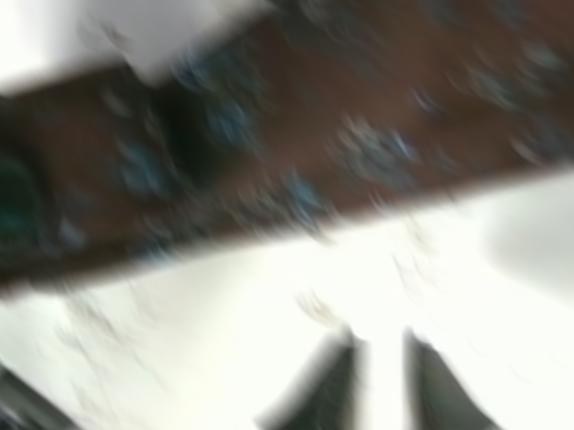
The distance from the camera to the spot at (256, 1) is 17.4 cm.
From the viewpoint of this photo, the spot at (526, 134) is 13.9 cm away.
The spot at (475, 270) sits 16.8 cm from the camera.
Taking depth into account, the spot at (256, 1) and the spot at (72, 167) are 5.2 cm apart.
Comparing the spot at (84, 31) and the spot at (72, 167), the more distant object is the spot at (84, 31).
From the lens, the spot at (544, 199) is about 14.9 cm away.
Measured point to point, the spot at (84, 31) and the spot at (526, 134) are 12.6 cm apart.
